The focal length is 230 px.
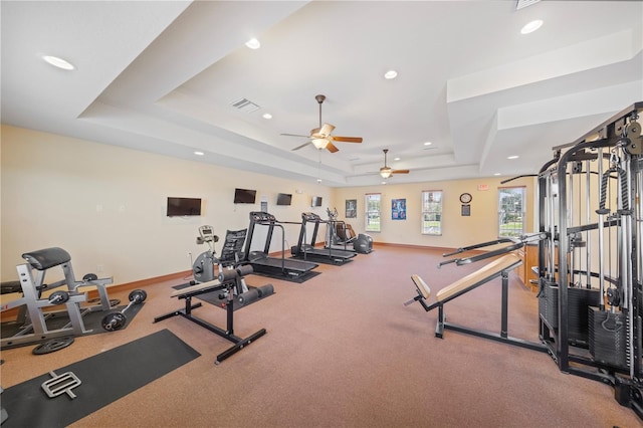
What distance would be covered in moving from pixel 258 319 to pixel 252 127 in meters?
3.66

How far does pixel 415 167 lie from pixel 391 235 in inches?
122

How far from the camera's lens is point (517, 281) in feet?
15.4

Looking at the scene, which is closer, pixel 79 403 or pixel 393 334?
pixel 79 403

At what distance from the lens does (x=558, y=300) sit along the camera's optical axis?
78.9 inches

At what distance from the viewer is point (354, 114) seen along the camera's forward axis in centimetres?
417

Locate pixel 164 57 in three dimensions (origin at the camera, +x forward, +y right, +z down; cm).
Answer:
(225, -156, -155)

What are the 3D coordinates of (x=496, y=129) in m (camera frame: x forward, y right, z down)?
(3.19, 2.47, -1.20)

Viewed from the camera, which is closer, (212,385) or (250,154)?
(212,385)

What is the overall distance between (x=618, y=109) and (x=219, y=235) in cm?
700

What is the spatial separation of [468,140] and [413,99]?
1.67 metres

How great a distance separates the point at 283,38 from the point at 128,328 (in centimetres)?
382

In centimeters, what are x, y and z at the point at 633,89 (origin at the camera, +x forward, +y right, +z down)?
(245, 337, -134)

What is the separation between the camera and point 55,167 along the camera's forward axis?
3557 mm

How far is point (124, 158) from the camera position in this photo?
168 inches

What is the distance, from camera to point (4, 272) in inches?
125

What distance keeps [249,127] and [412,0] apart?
3521mm

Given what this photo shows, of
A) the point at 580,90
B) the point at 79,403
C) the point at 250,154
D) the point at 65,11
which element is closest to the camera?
the point at 65,11

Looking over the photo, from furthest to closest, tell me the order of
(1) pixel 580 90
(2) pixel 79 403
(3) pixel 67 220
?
(3) pixel 67 220 → (1) pixel 580 90 → (2) pixel 79 403

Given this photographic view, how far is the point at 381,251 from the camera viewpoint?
820 centimetres

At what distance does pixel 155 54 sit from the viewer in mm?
2240

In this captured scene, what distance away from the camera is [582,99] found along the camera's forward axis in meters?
2.69

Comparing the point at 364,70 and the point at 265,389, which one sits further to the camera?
the point at 364,70
